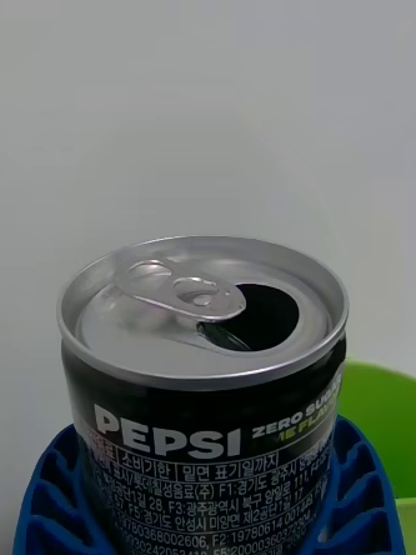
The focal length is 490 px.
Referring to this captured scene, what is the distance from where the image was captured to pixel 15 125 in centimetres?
23.7

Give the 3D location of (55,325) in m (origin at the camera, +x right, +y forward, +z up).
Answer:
(-0.087, 0.283, -0.027)

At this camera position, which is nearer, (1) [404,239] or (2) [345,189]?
(2) [345,189]

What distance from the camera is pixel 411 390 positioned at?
0.423 meters

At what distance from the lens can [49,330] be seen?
28.2cm

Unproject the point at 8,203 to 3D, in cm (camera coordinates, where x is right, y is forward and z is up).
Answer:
(-10.0, 24.5, 3.7)

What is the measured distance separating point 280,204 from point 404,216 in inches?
8.66

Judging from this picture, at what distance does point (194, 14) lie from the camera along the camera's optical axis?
0.938ft

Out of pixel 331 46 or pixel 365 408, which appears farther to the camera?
pixel 365 408

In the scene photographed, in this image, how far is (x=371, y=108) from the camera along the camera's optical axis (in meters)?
0.435

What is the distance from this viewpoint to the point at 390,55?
43.3 centimetres

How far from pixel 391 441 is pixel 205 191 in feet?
0.926

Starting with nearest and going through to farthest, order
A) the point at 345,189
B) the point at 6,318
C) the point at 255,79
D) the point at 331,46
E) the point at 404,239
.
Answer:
the point at 6,318 → the point at 255,79 → the point at 331,46 → the point at 345,189 → the point at 404,239

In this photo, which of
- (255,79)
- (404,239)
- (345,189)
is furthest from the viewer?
(404,239)

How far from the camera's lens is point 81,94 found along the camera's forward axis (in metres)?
0.254

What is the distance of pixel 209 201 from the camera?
0.336m

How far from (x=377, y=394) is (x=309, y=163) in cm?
21.4

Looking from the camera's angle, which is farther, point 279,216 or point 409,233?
point 409,233

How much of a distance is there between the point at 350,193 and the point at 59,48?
0.973 ft

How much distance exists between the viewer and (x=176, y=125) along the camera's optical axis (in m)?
0.300

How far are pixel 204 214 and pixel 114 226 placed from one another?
7.1 centimetres

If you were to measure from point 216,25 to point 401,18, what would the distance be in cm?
22.7

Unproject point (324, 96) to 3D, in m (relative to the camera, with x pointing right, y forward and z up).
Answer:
(0.093, 0.387, 0.145)
